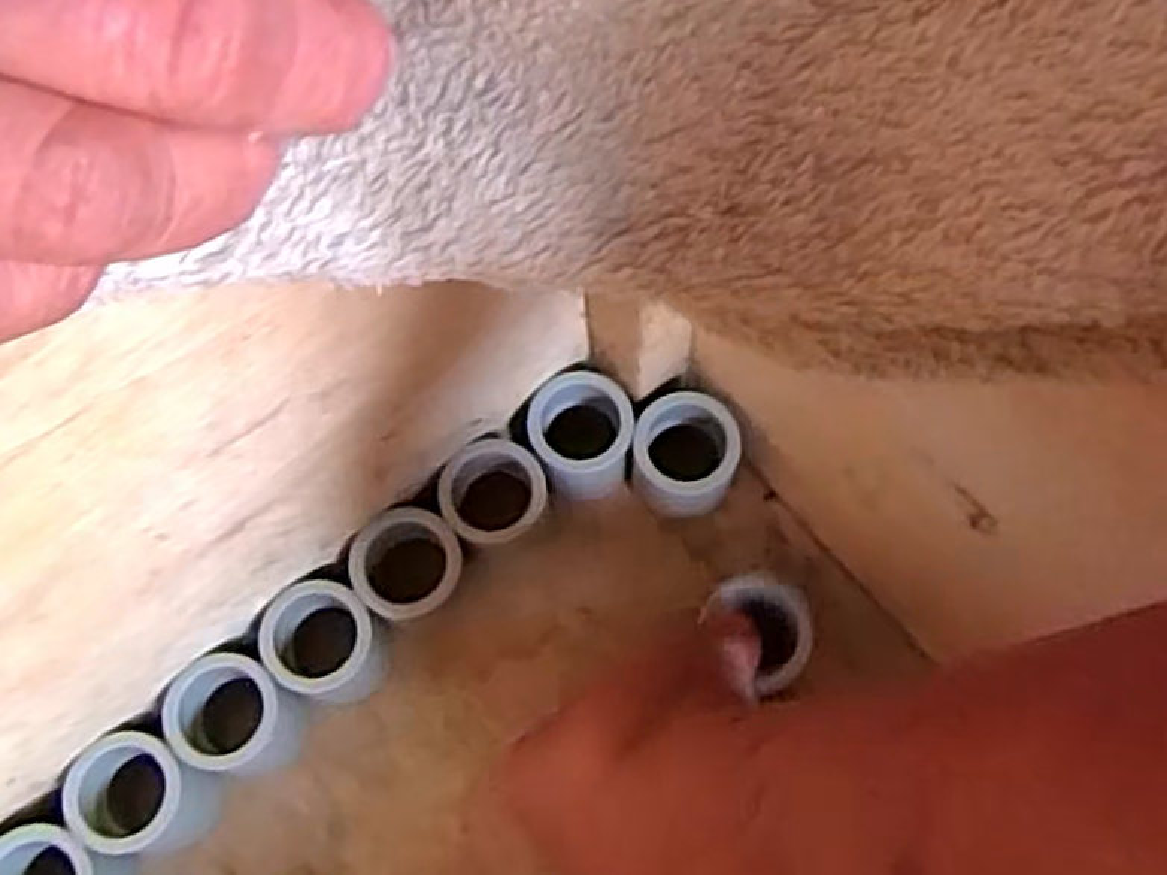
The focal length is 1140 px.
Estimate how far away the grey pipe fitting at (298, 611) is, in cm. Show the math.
Edges: (256, 641), (383, 642)
Actual size ≈ 3.7 cm
Size in the image = √((383 - 256)² + (642 - 641)²) = 127 px
Depth = focal length × actual size / size in the image = 1140 × 3.7 / 127 = 33.2 cm
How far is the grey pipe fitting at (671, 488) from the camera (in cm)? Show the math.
Edges: (687, 390), (687, 517)
Actual size ≈ 3.9 cm
Size in the image = 517 - 390 = 127 px
Depth = focal length × actual size / size in the image = 1140 × 3.9 / 127 = 35.0 cm
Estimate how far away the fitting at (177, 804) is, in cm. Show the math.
Edges: (61, 794), (221, 794)
Actual size ≈ 4.6 cm
Size in the image = 221 - 61 = 160 px
Depth = focal length × actual size / size in the image = 1140 × 4.6 / 160 = 32.8 cm
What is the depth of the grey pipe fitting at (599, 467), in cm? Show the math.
Edges: (579, 369), (579, 500)
Actual size ≈ 4.0 cm
Size in the image = 500 - 369 = 131 px
Depth = focal length × actual size / size in the image = 1140 × 4.0 / 131 = 34.8 cm
